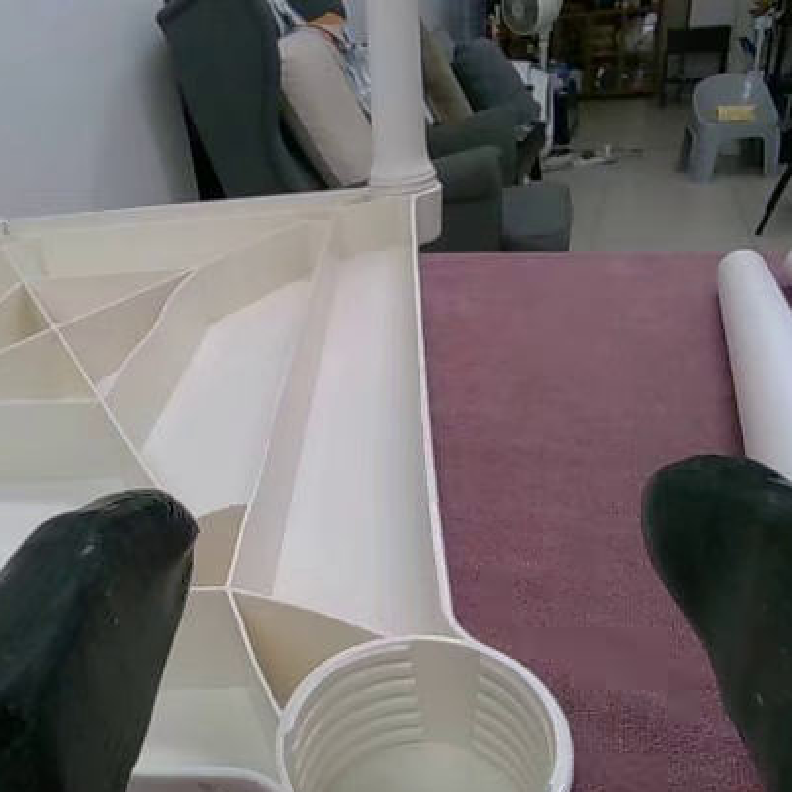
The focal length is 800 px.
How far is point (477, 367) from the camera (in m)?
0.382
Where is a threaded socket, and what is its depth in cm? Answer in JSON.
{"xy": [418, 736], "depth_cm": 16.7}
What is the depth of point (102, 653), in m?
0.072
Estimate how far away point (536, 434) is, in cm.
31.5
